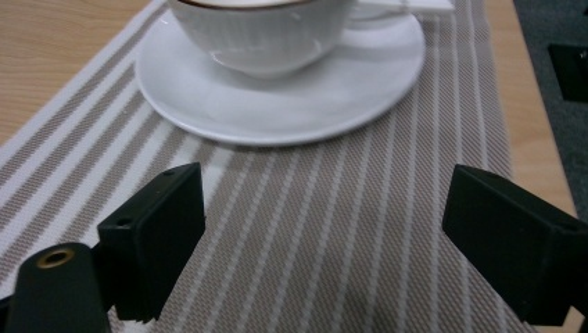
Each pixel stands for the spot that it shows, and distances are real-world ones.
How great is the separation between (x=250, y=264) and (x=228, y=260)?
0.01 metres

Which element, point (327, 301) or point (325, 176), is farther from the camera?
point (325, 176)

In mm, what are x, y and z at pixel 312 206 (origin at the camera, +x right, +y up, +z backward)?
(10, -21, -157)

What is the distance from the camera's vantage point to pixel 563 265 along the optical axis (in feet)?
0.20

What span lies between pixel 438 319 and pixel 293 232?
7.2 centimetres

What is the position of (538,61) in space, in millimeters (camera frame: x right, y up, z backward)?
(972, 414, -1185)

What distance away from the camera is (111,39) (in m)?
0.26

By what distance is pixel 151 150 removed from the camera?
7.29 inches

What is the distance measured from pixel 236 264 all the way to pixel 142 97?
14.5 cm

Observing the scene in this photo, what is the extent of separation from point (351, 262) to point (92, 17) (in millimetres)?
322

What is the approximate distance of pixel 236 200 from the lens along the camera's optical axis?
162 mm

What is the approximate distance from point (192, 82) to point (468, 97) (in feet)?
0.61

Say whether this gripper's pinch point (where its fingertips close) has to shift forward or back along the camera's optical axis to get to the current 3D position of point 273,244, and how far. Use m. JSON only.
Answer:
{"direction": "forward", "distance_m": 0.034}

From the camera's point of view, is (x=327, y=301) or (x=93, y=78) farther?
(x=93, y=78)

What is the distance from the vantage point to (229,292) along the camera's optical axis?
13.5 cm

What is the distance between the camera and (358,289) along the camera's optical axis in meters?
0.13

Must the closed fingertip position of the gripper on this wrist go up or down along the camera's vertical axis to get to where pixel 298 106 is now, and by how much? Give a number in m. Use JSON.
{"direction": "up", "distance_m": 0.045}

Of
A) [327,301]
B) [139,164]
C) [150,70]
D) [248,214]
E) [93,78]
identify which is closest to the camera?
[327,301]

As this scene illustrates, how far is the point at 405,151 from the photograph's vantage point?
174mm

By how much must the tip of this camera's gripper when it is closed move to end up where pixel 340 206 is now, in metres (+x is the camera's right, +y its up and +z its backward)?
(0.015, -0.014, -0.044)

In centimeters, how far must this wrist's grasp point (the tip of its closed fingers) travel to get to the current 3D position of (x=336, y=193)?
5.1

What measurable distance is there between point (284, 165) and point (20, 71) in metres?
0.24

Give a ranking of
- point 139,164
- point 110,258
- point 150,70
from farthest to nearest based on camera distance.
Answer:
point 150,70
point 139,164
point 110,258

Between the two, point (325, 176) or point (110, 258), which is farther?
point (325, 176)

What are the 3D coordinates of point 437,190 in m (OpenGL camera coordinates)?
(0.076, -0.013, -0.158)

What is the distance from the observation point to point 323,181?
165 millimetres

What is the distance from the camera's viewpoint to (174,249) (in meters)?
0.08
